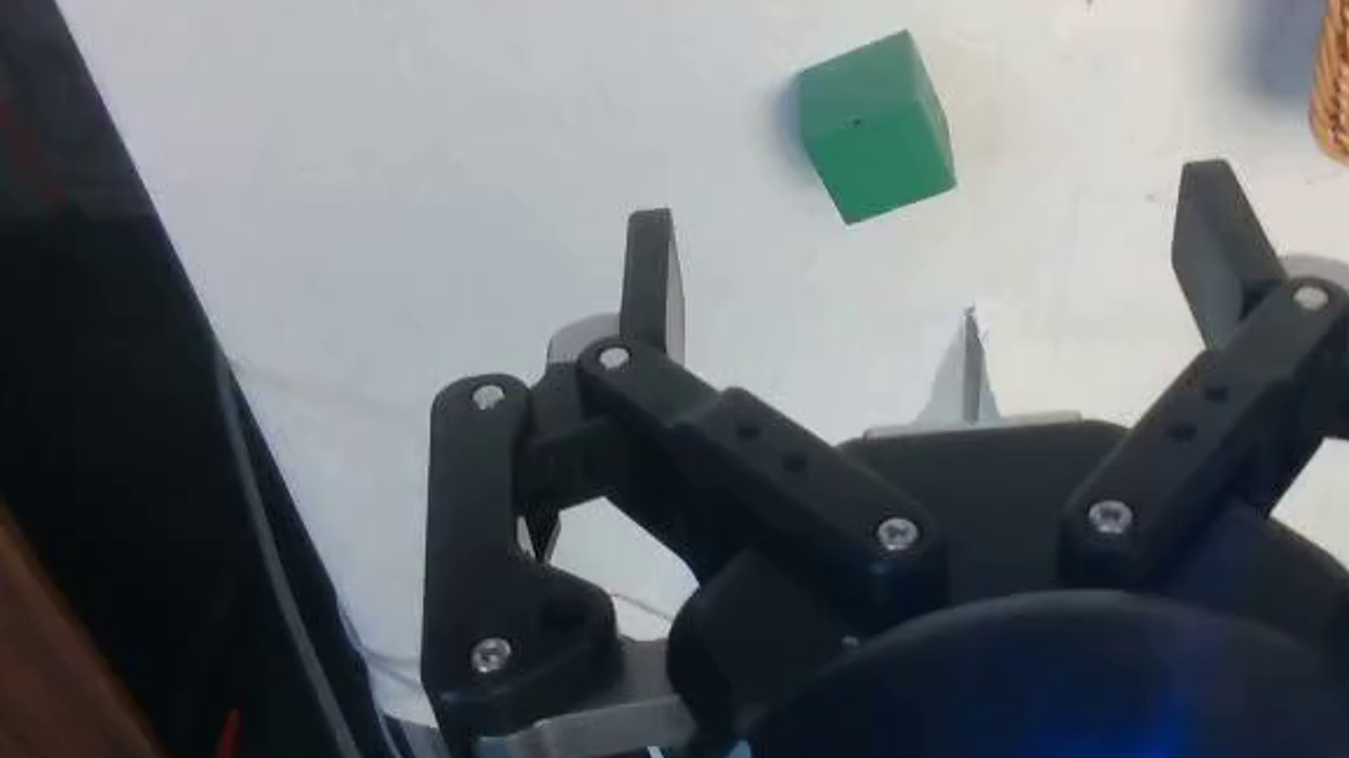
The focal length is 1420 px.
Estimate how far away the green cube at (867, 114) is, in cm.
59.1
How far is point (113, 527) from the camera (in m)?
1.452
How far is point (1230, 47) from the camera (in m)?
0.592
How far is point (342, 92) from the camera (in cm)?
61.9
